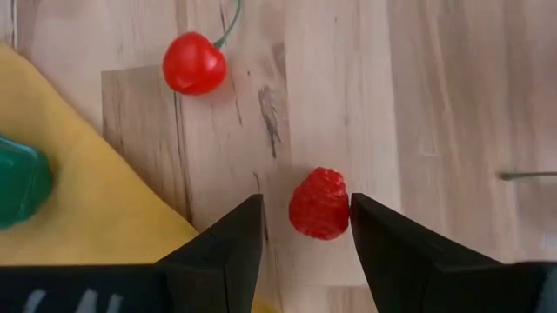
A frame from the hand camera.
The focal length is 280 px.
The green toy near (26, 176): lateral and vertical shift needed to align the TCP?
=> 108 mm left; 12 mm up
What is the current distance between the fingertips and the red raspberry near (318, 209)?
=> 5 mm
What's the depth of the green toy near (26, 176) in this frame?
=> 106 mm
